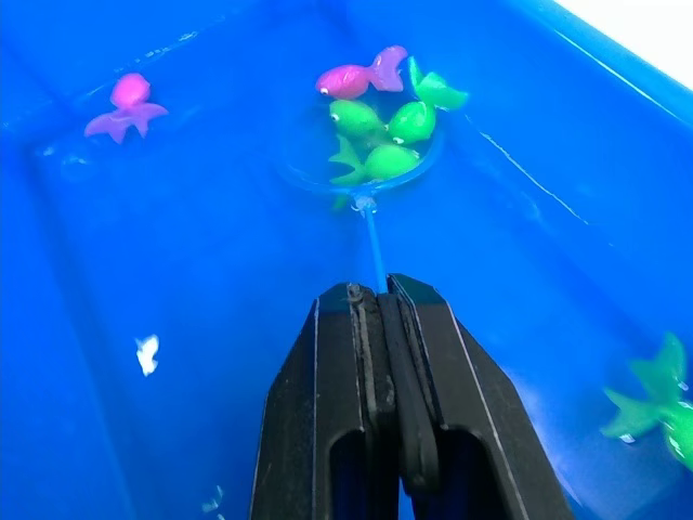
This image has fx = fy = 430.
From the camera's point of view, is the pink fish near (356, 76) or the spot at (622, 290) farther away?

Farther: the pink fish near (356, 76)

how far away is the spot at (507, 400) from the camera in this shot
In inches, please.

Its depth is about 2.4 in.

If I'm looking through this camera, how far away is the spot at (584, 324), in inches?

Close to 5.4 in.

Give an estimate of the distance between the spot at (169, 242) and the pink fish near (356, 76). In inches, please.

That's roughly 4.1 in.

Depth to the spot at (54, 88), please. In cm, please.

Close to 18.0 cm.

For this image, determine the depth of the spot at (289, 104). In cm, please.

Somewhere near 19.1 cm.

